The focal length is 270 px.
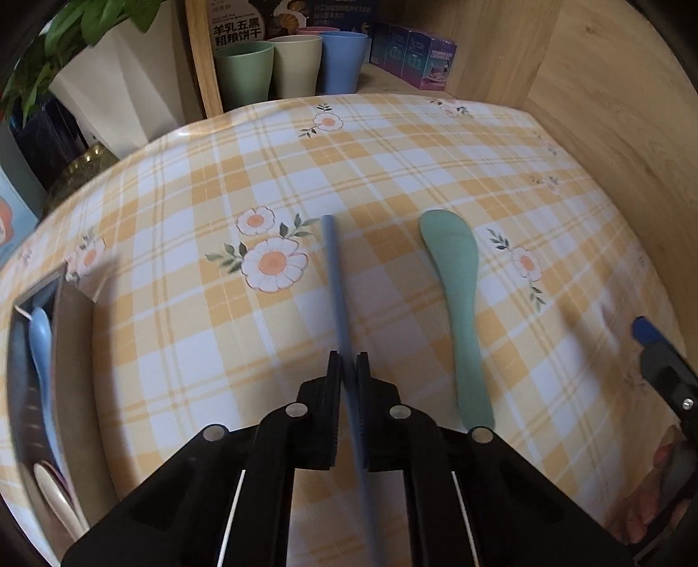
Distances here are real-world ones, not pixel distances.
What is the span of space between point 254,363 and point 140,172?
0.226 metres

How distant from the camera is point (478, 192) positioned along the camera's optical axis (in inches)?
7.86

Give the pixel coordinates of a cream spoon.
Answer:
(54, 493)

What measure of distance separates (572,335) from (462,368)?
0.102 m

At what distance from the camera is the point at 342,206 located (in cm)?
17.8

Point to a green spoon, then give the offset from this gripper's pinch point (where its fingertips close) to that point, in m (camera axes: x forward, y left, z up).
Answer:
(458,283), offset (0.016, -0.064, 0.038)

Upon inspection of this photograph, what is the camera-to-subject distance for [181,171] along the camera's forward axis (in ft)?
0.619

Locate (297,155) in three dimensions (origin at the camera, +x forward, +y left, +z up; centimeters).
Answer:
(20.4, 4.2, 11.3)

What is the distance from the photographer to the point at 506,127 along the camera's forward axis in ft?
0.966

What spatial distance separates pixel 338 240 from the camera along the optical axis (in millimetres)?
164

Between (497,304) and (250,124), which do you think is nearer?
(497,304)

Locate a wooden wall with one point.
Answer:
(610, 109)

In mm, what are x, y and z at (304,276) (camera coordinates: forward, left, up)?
(151, 24, 8)

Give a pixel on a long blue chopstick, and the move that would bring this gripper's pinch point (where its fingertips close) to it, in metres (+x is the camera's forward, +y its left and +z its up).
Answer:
[336,279], offset (0.020, 0.006, 0.041)

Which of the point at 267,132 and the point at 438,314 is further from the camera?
the point at 267,132

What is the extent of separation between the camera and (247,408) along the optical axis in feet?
0.376

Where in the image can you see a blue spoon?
(41, 344)

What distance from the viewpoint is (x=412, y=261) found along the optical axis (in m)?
0.160

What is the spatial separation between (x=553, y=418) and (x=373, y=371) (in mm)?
121

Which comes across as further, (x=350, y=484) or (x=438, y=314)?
(x=438, y=314)

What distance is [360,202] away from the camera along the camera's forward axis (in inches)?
7.13

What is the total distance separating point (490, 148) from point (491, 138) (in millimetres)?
36

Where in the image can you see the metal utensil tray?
[72, 349]
